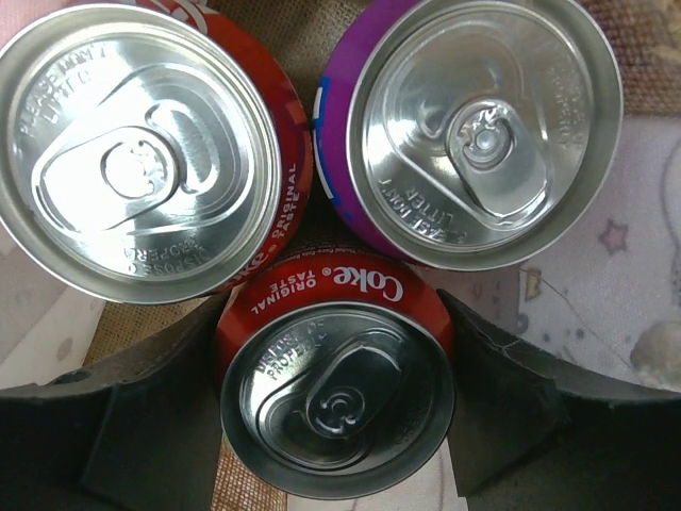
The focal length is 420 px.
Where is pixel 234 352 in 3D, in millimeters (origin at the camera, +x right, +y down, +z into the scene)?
(-24, 22, 94)

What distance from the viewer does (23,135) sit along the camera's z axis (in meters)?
0.073

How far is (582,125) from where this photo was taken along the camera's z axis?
79 millimetres

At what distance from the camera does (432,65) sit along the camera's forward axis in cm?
7.3

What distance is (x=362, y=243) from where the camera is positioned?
10.7 centimetres

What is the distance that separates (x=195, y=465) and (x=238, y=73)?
0.299 feet

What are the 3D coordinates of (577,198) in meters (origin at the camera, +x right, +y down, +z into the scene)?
(0.049, -0.012, 0.085)

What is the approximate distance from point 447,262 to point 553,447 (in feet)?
0.126

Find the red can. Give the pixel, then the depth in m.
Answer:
(138, 149), 0.073 m

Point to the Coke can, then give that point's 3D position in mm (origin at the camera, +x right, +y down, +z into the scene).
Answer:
(335,399), at (-1, 32, 92)

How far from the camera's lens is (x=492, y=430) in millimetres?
94

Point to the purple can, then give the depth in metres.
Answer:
(484, 128), 0.076 metres

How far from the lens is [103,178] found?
75 millimetres

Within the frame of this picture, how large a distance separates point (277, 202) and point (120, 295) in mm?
37

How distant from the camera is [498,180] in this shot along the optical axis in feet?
0.264

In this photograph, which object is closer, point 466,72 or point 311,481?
point 466,72

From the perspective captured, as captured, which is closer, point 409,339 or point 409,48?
point 409,48

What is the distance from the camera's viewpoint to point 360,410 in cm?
9.4

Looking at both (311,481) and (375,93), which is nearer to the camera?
(375,93)
